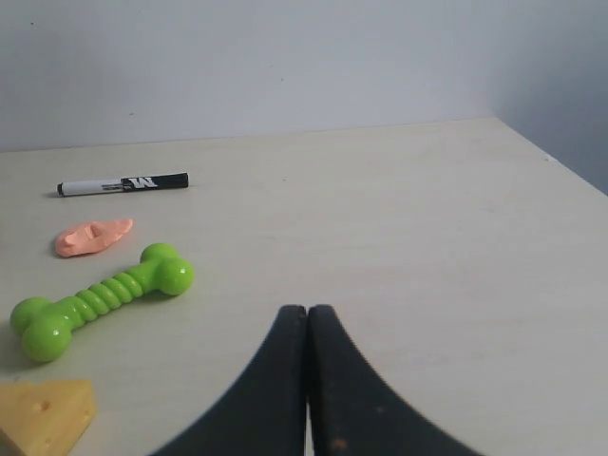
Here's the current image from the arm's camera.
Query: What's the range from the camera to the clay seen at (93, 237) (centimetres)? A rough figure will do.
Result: 46cm
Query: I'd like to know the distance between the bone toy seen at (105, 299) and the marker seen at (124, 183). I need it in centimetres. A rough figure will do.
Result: 21cm
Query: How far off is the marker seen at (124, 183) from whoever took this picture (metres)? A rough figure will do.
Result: 0.55m
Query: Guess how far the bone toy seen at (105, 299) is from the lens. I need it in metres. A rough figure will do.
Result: 0.37m
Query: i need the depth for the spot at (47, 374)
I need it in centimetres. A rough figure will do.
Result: 33cm
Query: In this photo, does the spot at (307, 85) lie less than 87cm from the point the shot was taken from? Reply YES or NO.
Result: YES
